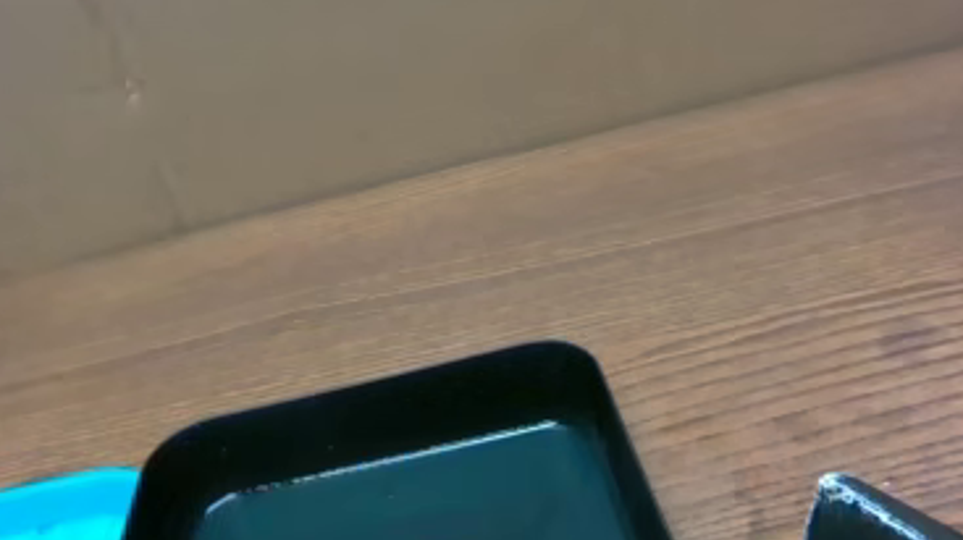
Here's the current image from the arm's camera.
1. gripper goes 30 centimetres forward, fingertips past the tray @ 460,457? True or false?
true
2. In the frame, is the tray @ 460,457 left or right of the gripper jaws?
right
